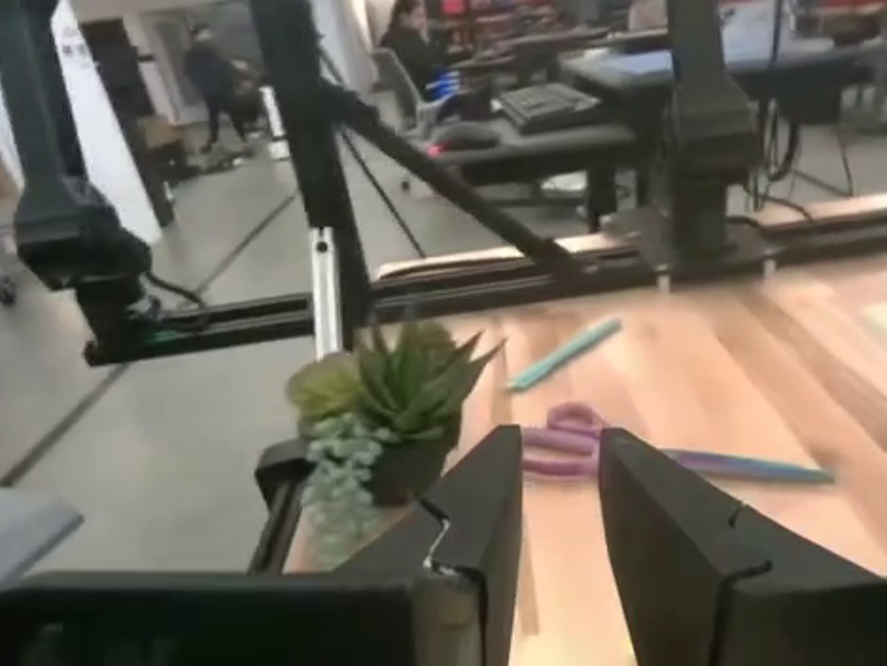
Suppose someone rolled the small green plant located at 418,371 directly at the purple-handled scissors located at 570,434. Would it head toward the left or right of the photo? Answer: Right.
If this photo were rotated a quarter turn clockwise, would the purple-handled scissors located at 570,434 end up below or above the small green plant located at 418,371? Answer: Below.
